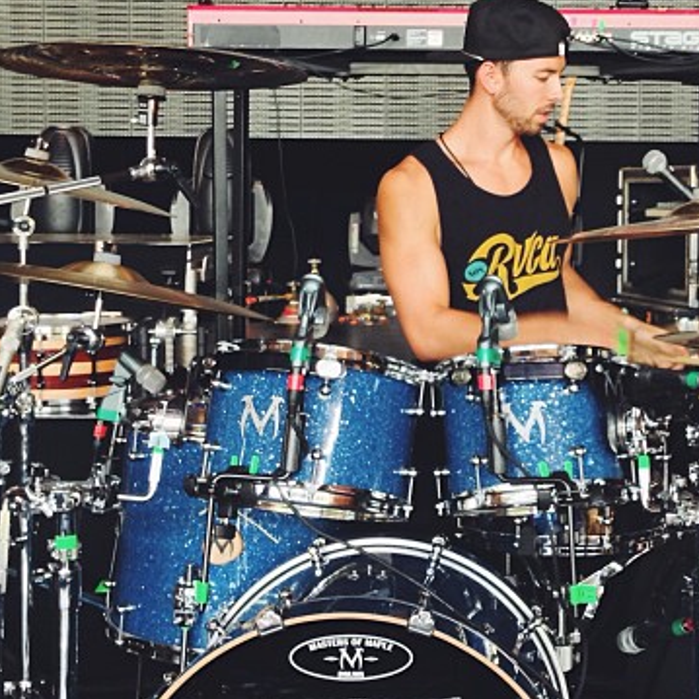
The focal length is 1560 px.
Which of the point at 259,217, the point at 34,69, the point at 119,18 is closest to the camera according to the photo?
the point at 34,69

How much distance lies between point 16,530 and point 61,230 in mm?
4330

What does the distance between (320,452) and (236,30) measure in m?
2.51

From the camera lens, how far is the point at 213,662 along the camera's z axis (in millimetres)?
2381

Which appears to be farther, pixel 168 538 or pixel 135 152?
pixel 135 152

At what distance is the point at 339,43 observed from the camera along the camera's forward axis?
479 cm

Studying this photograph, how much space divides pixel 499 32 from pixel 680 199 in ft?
7.96

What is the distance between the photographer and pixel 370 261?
658 centimetres

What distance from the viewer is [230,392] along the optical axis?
8.58 feet

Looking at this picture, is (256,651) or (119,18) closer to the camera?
(256,651)

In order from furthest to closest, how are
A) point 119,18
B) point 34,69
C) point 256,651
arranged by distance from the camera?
point 119,18 > point 34,69 > point 256,651

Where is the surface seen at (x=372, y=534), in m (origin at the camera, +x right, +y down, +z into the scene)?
(0.04, 0.31, 2.66)

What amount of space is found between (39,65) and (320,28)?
1.65 meters

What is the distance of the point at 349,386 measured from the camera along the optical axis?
2.56 meters

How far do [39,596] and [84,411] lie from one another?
0.60 m

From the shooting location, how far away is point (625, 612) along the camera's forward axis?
3.44m

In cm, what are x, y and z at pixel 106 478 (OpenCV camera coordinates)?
(-44, 23, 287)

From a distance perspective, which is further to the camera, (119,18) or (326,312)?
(119,18)

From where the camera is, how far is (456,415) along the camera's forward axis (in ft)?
8.64

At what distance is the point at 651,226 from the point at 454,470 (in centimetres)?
53

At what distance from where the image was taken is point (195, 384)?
8.90 ft

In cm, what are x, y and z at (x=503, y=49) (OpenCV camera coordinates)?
(33, -65, 333)

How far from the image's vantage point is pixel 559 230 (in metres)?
3.48
